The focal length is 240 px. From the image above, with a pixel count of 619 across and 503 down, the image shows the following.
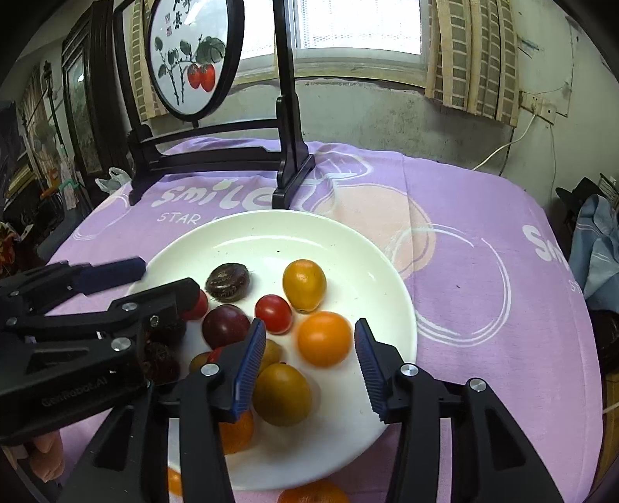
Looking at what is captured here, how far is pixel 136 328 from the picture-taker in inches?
2.74

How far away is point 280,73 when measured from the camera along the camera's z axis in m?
0.24

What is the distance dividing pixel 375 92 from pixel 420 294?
2.701ft

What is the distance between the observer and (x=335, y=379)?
15.2 centimetres

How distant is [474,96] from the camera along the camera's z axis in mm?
462

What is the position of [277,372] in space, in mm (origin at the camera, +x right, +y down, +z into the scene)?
(-19, 71, 128)

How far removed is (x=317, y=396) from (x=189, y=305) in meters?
0.10

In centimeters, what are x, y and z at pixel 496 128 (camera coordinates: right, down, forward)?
(70.5, -47.9, 61.0)

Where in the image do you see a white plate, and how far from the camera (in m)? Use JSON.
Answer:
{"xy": [372, 267], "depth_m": 0.203}

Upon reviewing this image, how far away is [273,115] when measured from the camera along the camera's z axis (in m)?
0.88

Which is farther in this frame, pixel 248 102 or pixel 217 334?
pixel 248 102

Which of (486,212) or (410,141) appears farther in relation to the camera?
(410,141)

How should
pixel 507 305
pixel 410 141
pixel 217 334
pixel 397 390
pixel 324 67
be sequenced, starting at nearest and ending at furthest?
1. pixel 397 390
2. pixel 217 334
3. pixel 507 305
4. pixel 324 67
5. pixel 410 141

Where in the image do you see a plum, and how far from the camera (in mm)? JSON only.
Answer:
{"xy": [225, 326], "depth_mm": 153}

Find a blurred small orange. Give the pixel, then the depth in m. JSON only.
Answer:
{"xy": [324, 338], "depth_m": 0.147}

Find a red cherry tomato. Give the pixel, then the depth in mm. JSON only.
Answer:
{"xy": [273, 313], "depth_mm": 170}

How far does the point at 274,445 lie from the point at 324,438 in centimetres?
3.3

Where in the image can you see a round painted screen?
(193, 57)

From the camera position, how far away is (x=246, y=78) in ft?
2.58

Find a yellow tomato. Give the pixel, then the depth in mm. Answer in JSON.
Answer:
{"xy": [304, 285], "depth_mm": 181}

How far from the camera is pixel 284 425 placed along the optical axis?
0.384ft

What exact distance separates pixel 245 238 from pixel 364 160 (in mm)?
254

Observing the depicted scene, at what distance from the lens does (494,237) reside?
23.6cm
